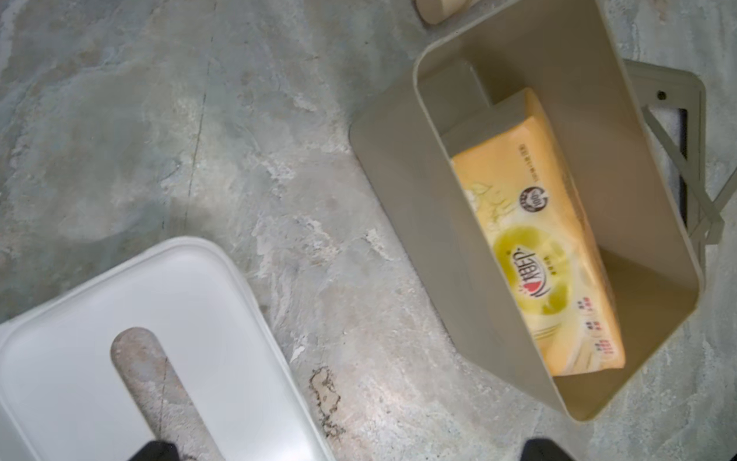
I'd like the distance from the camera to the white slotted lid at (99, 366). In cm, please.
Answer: 19.0 centimeters
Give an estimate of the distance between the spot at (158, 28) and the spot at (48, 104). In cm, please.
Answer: 6.5 centimeters
